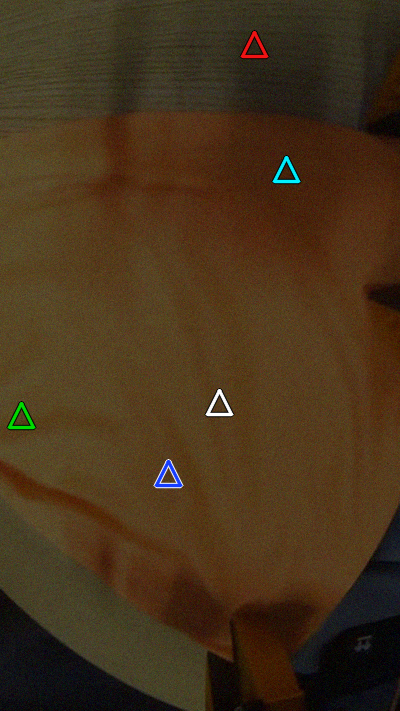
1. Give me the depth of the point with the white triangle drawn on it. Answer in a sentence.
The camera is separated from the point with the white triangle drawn on it by 172 mm.
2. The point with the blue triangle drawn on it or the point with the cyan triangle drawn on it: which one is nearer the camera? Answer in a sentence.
Looking at the point with the blue triangle drawn on it and the point with the cyan triangle drawn on it, the camera sits closer to the point with the cyan triangle drawn on it.
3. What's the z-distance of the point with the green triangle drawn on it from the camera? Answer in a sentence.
The distance from the camera to the point with the green triangle drawn on it is 237 mm.
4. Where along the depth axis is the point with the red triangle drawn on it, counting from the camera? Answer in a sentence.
From the viewpoint of this photo, the point with the red triangle drawn on it is 119 mm away.
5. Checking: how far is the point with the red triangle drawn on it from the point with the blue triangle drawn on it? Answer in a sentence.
Measured point to point, the point with the red triangle drawn on it and the point with the blue triangle drawn on it are 194 mm apart.
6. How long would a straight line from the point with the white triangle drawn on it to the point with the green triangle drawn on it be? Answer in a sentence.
Measured point to point, the point with the white triangle drawn on it and the point with the green triangle drawn on it are 151 mm apart.
